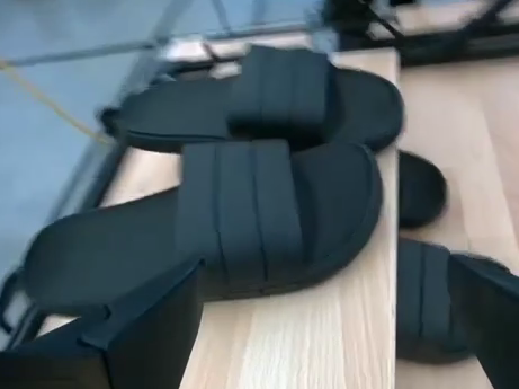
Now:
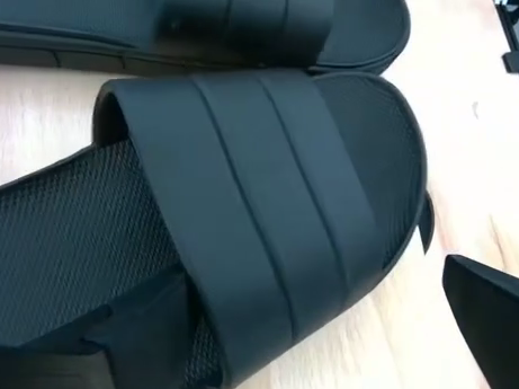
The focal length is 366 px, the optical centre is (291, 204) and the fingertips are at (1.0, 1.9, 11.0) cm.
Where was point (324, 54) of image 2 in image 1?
[339, 136]
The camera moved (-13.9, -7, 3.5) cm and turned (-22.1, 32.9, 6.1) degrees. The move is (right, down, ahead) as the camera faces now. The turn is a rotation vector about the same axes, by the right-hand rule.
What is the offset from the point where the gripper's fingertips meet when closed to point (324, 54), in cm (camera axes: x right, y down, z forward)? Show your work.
Same point in image 1: (339, 136)
Lens distortion: small
With the camera's turn undone = (339, 136) rotated by (22.1, -32.9, -6.1) degrees = (82, -46)
Shift in x = 82 - 324 = -242 px
Pixels from centre = 82 - 291 = -209 px
Depth = (focal length * move right - pixels from centre * move ahead) / shift = (366 * (-13.9) - (-209) * 3.5) / (-242) = (-5087.4 - (-731.5)) / (-242) = -4355.9 / (-242) = 18.0 cm
Right of the camera = (x - centre x) * depth / focal length = (324 - 291) * 18.0 / 366 = 1.6 cm
Down from the camera = (y - centre y) * depth / focal length = (54 - 204) * 18.0 / 366 = -7.4 cm
From the fingertips = (right, down, depth) - fingertips = (1.6, -7.4, 18.0) - (1.0, 1.9, 11.0) = (0.6, -9.3, 7.0) cm
Between the fingers? no
